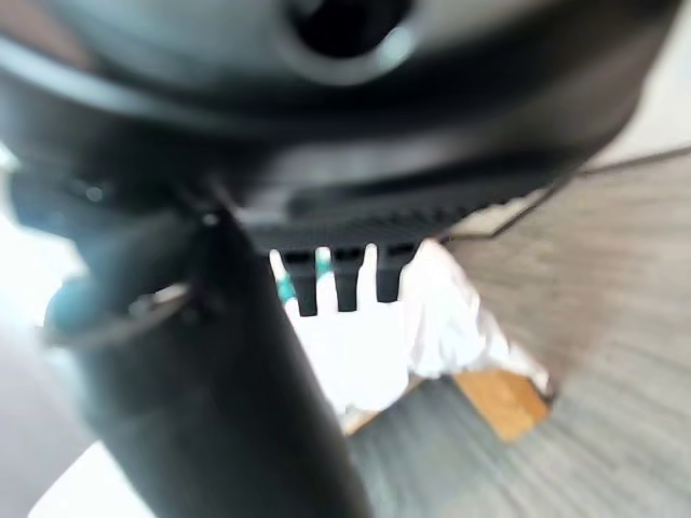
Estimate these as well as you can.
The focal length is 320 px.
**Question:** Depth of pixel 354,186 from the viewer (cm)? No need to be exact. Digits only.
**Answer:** 6

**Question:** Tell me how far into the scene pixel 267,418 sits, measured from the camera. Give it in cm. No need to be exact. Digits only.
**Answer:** 7

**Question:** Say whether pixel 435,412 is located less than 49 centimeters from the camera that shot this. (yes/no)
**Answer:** no

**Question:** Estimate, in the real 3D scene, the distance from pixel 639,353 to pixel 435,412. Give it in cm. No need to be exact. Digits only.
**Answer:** 58

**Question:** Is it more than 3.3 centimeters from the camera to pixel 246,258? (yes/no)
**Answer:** yes

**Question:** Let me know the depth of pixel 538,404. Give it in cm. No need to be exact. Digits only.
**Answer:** 86

